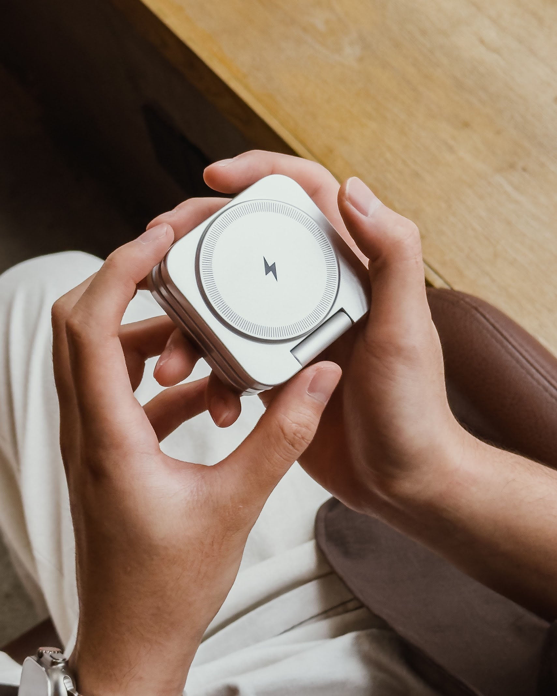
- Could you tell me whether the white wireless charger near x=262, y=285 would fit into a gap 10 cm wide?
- Yes.
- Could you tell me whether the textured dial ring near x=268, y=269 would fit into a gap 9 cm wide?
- Yes.
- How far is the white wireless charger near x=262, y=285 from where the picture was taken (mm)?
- 310 mm.
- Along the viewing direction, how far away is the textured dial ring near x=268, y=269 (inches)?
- 12.2 in.
